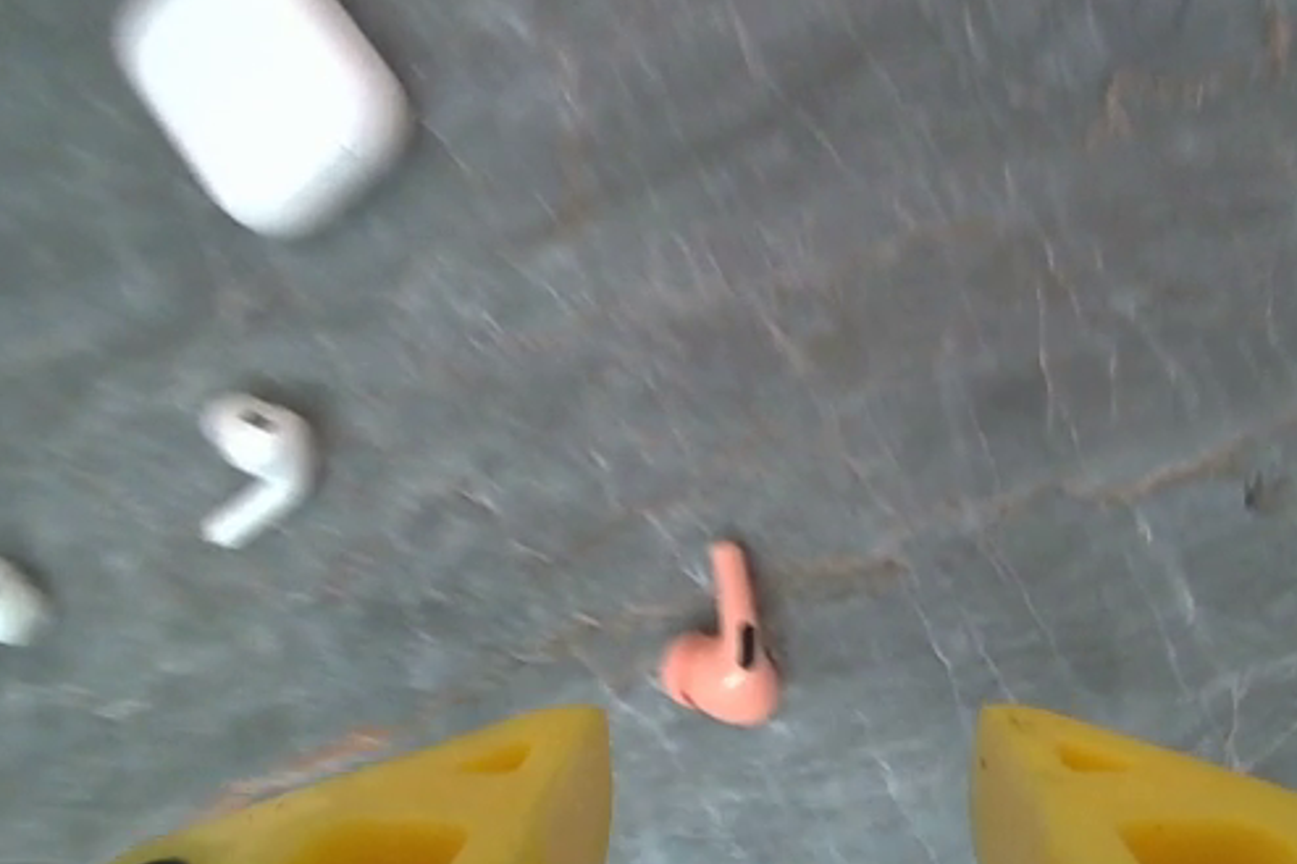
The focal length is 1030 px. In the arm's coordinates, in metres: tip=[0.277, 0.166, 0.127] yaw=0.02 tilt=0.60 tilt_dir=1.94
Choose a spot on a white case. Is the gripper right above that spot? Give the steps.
White case: at (263, 74)
Spot straight below the gripper: (915, 609)
Offset right in the picture: about -0.123 m
Offset up in the picture: about 0.103 m
Picture right, in the arm's axes = (cos(yaw), sin(yaw)) = (cos(0.02), sin(0.02)) = (1.000, 0.020)
Picture up, in the arm's axes = (-sin(yaw), cos(yaw)) = (-0.020, 1.000)
Move = offset right * picture right + offset up * picture up = -0.123 * (1.000, 0.020) + 0.103 * (-0.020, 1.000) = (-0.125, 0.101) m
New position = tip + move = (0.277, 0.166) + (-0.125, 0.101) = (0.152, 0.267) m
Length of the move = sqrt((-0.125)^2 + 0.101^2) = 0.161 m
Lined up (within 0.02 m)? 0.161 >= 0.02, so no
